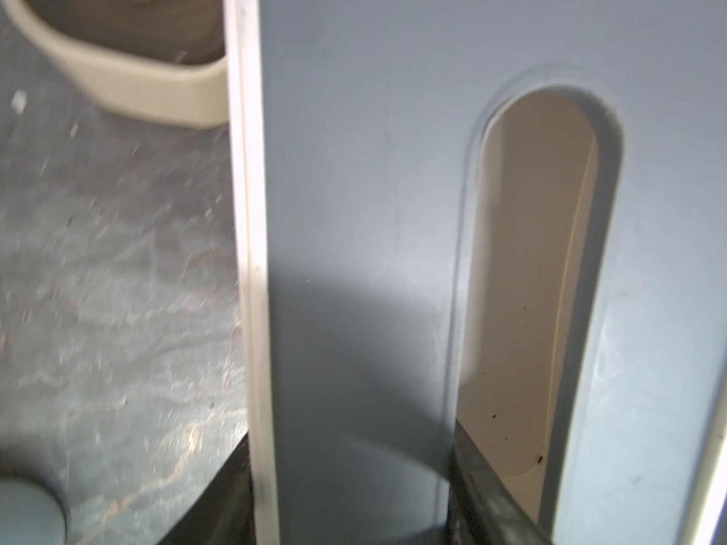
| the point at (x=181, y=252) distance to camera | 23 cm |
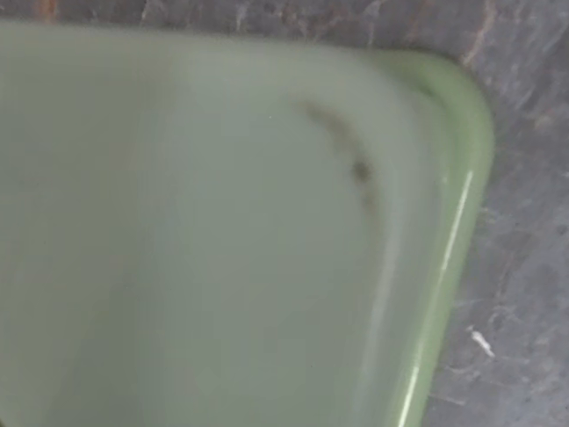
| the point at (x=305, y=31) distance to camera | 15 cm |
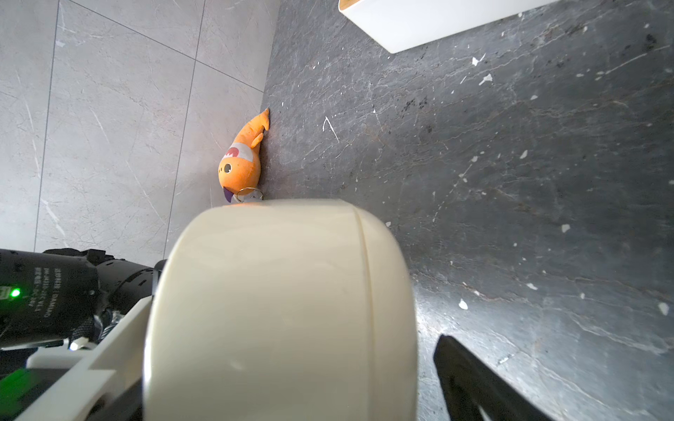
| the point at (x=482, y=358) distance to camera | 21 cm |
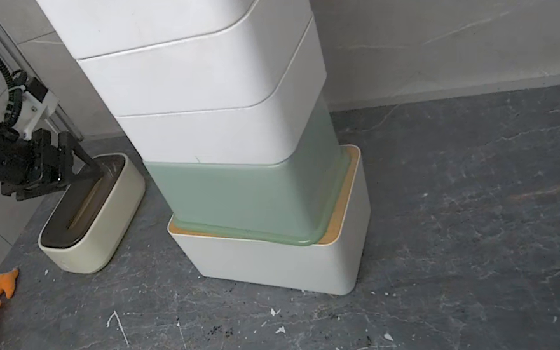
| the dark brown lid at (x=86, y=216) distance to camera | 62 cm |
